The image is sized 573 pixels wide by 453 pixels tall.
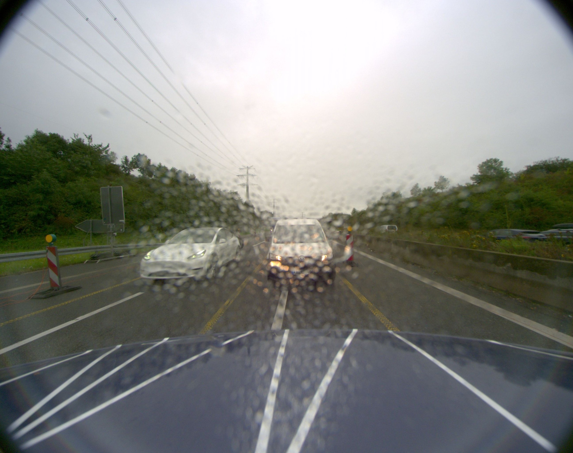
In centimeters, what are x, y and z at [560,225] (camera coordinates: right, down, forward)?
(4797, -51, 3533)

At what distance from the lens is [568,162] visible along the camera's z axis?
180 feet

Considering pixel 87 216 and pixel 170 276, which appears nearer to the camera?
pixel 170 276

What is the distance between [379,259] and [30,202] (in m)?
34.8

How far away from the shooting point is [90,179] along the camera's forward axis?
30.8 meters

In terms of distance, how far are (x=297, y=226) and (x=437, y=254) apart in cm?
455

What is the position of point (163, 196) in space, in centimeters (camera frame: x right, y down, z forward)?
(-2114, -542, 3429)

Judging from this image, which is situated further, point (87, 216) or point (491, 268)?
point (87, 216)

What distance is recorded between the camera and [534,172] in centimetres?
5601

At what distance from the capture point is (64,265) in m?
9.35

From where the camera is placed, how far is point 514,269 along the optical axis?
4.13 meters

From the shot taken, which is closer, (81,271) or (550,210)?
(81,271)

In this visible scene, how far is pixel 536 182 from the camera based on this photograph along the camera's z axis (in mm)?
43980

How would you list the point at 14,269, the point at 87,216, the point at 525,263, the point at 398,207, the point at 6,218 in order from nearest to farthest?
1. the point at 525,263
2. the point at 14,269
3. the point at 6,218
4. the point at 87,216
5. the point at 398,207

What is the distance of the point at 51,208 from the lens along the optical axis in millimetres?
22142

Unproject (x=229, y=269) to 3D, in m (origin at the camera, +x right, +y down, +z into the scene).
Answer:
(-2.39, 1.65, 8.20)

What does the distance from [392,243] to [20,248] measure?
32009 mm

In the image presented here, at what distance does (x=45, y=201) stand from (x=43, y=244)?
475cm

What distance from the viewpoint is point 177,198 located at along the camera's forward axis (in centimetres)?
4073

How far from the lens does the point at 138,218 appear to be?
28.6 meters

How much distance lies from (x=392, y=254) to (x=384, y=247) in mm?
1184

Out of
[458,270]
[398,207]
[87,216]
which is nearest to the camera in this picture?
[458,270]

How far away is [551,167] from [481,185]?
25.1 m
